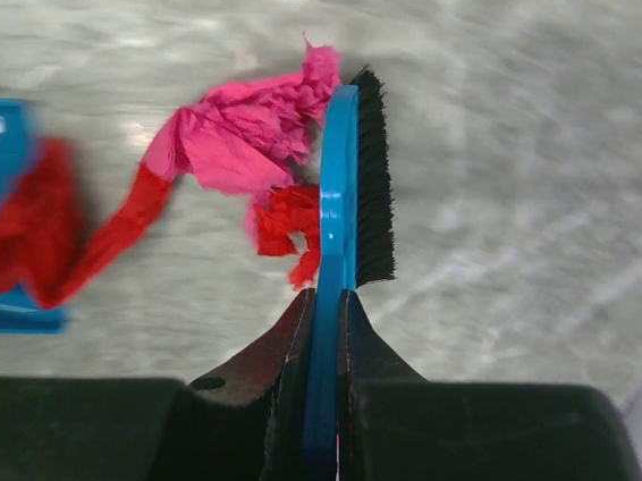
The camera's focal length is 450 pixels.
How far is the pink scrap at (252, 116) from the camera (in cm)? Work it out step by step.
Real size ≈ 5.0 cm
Endpoints: (211, 89), (309, 155)
Size in the image = √((309 - 211)² + (155 - 89)²) = 118 px
Distance from the camera = focal length · real size / size in the image = 450 · 5.0 / 118 = 19.1 cm
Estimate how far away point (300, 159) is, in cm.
20.5
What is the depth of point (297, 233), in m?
0.23
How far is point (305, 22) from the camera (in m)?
0.18
